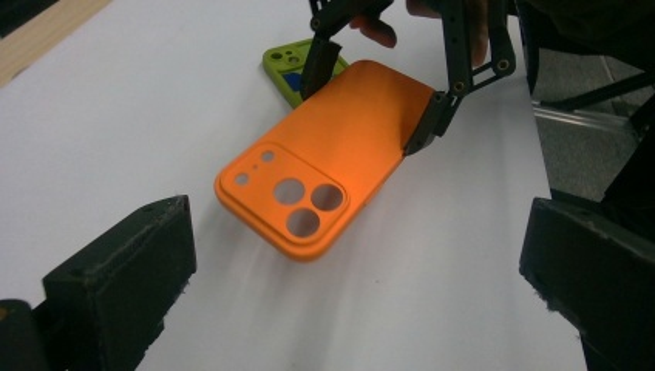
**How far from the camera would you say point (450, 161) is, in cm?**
29.1

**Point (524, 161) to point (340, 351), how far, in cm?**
22.9

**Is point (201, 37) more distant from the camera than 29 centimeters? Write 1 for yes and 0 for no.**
1

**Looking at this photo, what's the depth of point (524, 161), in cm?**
29.8

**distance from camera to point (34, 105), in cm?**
30.2

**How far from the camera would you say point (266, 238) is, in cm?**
16.8

